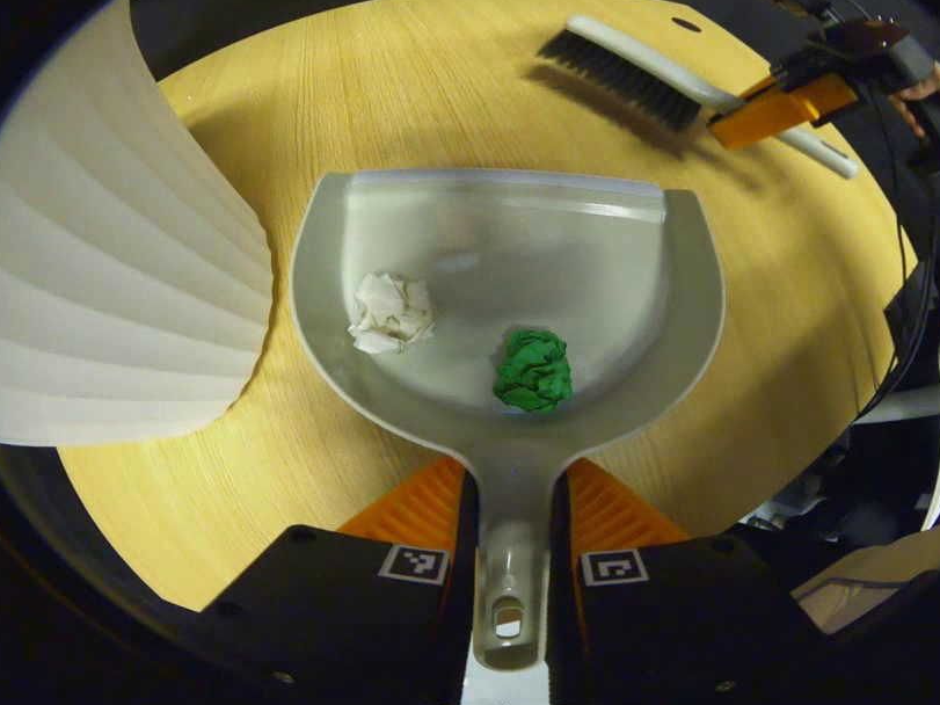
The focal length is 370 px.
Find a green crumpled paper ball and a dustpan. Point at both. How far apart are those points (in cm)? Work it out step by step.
Green crumpled paper ball: pixel (533, 371), depth: about 15.1 cm
Dustpan: pixel (511, 229), depth: about 16.8 cm
Difference in the image plane: about 7.2 cm
Depth difference = 16.8 - 15.1 = 1.7 cm
Straight-line distance = sqrt(difference in the image plane^2 + depth difference^2) = sqrt(7.2^2 + 1.7^2) = 7.4 cm
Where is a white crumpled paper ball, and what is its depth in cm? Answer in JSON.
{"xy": [392, 310], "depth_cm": 15.3}
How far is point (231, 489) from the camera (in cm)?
13.1
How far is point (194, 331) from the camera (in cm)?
9.6
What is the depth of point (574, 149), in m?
0.216
